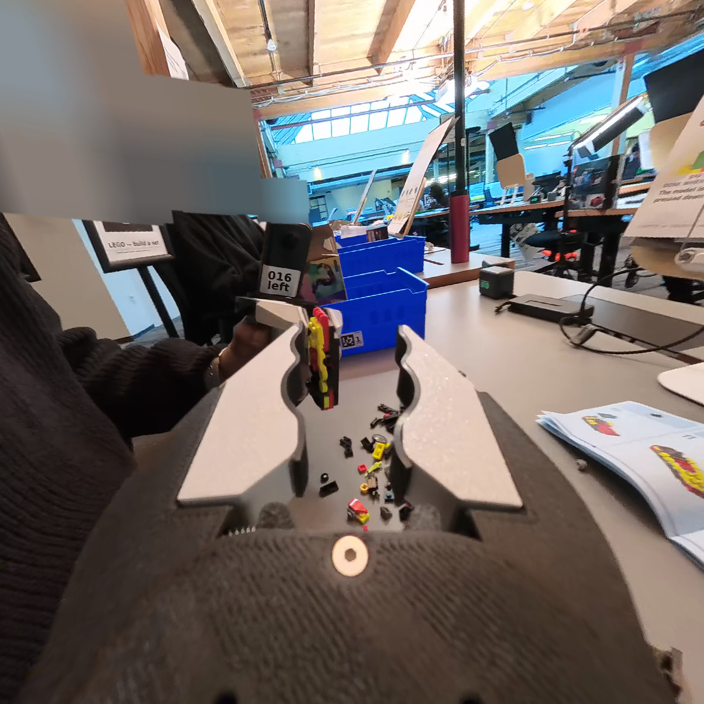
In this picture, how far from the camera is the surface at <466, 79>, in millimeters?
Close to 4878 millimeters.
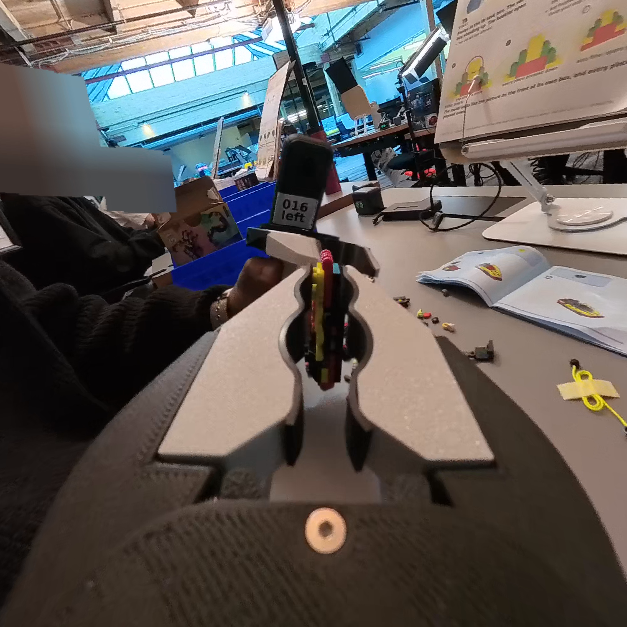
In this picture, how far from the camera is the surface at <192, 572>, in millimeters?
Close to 48 millimeters.
